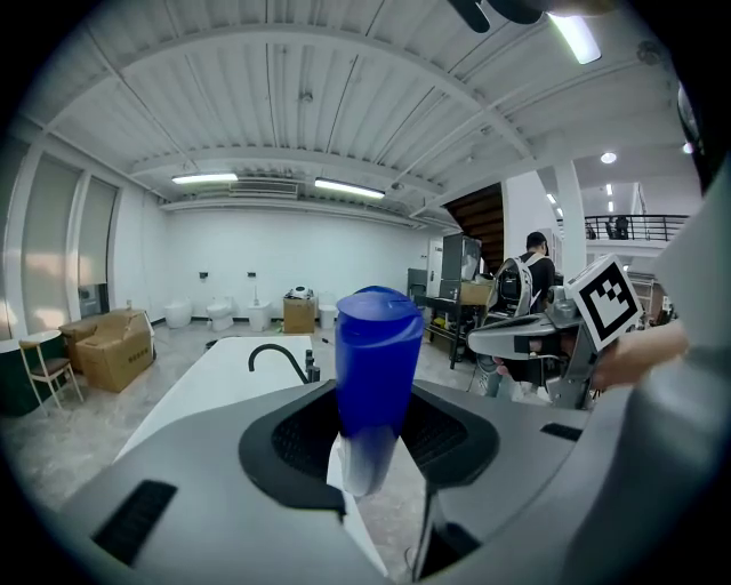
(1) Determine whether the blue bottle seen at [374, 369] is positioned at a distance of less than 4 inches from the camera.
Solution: yes
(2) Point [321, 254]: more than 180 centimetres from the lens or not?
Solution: yes
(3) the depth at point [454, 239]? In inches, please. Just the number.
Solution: 115.7
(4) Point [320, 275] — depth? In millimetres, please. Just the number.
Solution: 3803
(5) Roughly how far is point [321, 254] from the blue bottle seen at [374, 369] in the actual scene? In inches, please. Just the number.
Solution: 154.7
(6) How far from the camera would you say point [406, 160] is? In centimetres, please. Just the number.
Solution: 222.5
